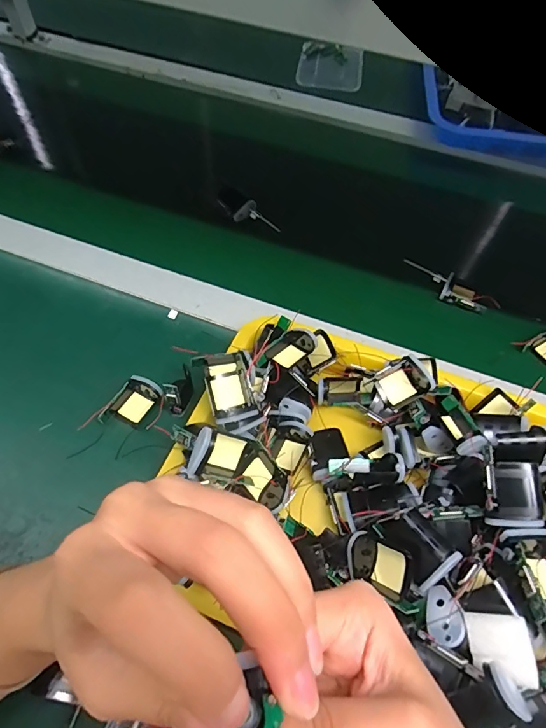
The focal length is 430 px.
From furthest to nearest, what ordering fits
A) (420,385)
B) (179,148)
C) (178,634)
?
(179,148) > (420,385) > (178,634)

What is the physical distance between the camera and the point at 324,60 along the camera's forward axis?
2.597 feet

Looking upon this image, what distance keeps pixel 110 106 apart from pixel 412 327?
0.684 m

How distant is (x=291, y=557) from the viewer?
133 mm

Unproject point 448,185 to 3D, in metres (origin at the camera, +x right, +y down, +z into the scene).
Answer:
(0.284, -0.288, 0.700)

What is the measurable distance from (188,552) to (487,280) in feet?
2.476

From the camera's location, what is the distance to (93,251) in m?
0.527

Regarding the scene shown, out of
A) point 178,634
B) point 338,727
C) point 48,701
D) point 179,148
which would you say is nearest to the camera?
point 178,634

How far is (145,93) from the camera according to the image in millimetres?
761

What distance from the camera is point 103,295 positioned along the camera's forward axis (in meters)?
0.483

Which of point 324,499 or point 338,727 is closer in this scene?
point 338,727

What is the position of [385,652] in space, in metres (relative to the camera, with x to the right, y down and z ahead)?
(0.039, 0.100, 0.151)

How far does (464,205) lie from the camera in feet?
2.320

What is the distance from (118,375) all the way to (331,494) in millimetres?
240

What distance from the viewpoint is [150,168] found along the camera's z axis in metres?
0.809

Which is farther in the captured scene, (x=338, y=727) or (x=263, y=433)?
(x=263, y=433)

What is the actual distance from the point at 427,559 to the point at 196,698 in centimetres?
23.0

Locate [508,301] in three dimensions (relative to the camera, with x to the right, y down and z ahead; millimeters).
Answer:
(397, -105, 733)

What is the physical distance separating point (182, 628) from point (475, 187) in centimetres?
76.3

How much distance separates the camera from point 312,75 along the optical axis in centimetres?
76.6

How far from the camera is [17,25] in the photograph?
2.545 ft

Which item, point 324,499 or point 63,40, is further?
point 63,40

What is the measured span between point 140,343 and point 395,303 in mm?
304
